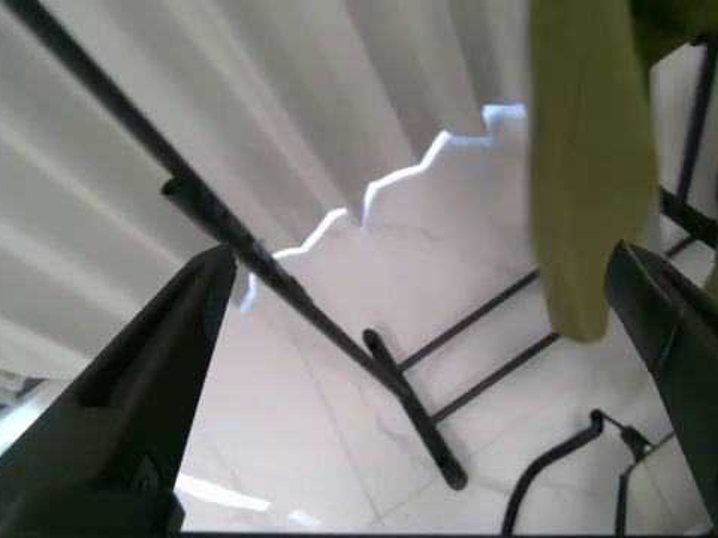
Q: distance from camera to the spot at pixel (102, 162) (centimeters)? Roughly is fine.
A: I'd say 105cm.
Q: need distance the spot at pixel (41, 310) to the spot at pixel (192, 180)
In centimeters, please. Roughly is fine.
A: approx 95cm
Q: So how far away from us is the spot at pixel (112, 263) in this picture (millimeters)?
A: Close to 1213mm.
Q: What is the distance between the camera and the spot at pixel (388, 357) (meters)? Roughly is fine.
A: Roughly 1.12m from the viewpoint.
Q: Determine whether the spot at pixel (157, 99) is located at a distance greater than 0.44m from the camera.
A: yes
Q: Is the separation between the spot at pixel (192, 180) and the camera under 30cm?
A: no
